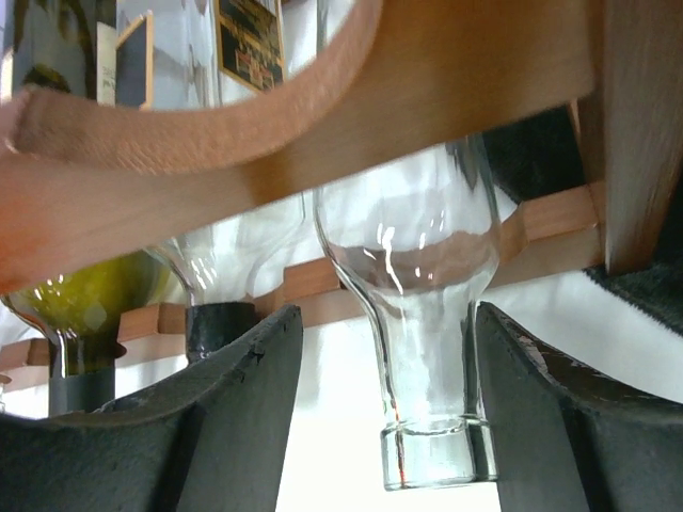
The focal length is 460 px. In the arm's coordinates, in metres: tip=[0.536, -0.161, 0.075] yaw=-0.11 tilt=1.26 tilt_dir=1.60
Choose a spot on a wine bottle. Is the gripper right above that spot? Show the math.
Wine bottle: pixel (61, 31)
Going straight down, the gripper lands at: (387, 315)
Gap right in the image ≈ -0.185 m
Gap up in the image ≈ 0.172 m
Image right, in the arm's axes = (cos(yaw), sin(yaw)) = (cos(-0.11), sin(-0.11)) = (0.994, -0.110)
Image up, in the arm's axes = (-sin(yaw), cos(yaw)) = (0.110, 0.994)
Move = gap right * image right + gap up * image up = -0.185 * (0.994, -0.110) + 0.172 * (0.110, 0.994) = (-0.165, 0.191) m
New position = tip + move = (0.536, -0.161) + (-0.165, 0.191) = (0.371, 0.030) m
Length of the move = sqrt((-0.165)^2 + 0.191^2) = 0.252 m
Lined up (within 0.02 m)? 0.252 >= 0.02, so no
